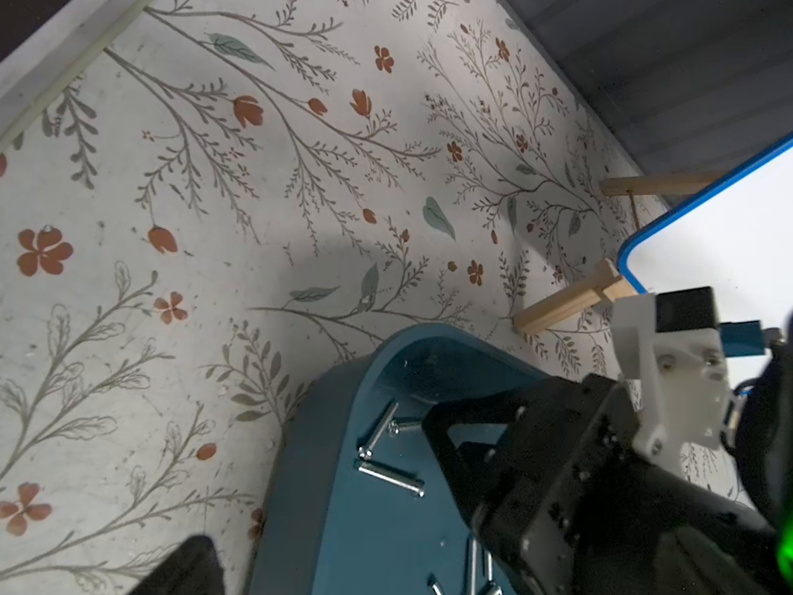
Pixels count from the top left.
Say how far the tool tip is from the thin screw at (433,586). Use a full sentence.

From the fingertips, the distance to the thin screw at (433,586) comes to 19 cm.

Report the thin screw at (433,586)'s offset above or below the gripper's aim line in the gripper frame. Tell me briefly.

It's 16 cm down.

